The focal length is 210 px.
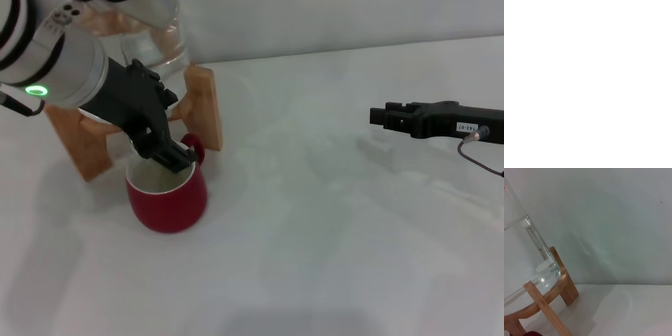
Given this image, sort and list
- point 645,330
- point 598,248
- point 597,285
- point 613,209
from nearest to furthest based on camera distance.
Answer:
point 645,330
point 613,209
point 598,248
point 597,285

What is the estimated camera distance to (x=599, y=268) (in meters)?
0.52

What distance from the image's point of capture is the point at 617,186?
0.37 metres

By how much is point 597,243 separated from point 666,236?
0.519 feet

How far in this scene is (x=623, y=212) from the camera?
1.285 feet

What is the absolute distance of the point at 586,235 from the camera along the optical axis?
0.48 meters

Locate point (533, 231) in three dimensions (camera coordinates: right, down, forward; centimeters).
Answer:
(-9.9, -3.8, 39.4)

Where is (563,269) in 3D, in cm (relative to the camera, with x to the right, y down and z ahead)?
(-5.1, 3.7, 44.3)

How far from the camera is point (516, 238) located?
35.5 centimetres

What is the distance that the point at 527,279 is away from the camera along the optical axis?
1.200 ft

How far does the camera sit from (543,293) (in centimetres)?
36.9

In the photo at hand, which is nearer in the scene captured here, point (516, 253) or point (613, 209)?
point (516, 253)

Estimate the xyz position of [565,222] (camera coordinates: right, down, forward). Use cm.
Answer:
(-5.1, -6.8, 49.4)

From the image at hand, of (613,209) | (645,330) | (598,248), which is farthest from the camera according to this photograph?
(598,248)

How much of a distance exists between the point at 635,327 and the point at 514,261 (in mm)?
232

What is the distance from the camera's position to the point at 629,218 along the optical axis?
0.39 metres

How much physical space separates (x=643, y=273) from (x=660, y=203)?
162 mm

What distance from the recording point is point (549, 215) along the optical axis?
1.683 feet

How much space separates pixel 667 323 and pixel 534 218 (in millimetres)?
392

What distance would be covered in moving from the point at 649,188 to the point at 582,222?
0.17 meters

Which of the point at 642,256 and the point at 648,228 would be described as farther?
the point at 642,256

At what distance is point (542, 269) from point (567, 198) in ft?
0.54
